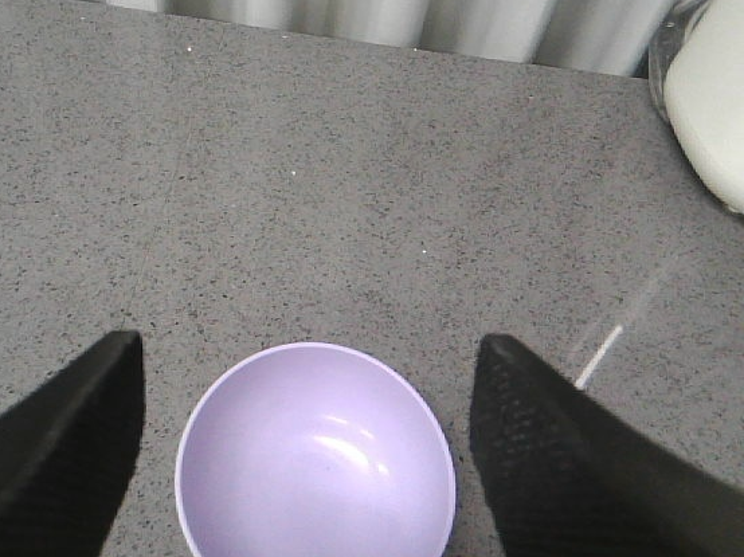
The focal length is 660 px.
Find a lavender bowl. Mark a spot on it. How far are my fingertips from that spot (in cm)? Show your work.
Where the fingertips would meet: pixel (314, 381), depth ~ 12.0 cm
Lavender bowl: pixel (312, 454), depth ~ 36.4 cm
Forward = object depth - fingertip depth = 36.4 - 12.0 = 24.4 cm
Right of the fingertips ~ -0.1 cm
Down from the fingertips ~ 10.0 cm
Distance = sqrt(forward**2 + right**2 + down**2) = sqrt(24.4**2 + (-0.1)**2 + 10.0**2) = 26.4 cm
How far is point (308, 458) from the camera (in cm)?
36.3
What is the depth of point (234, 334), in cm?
42.6
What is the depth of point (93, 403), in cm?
9.2
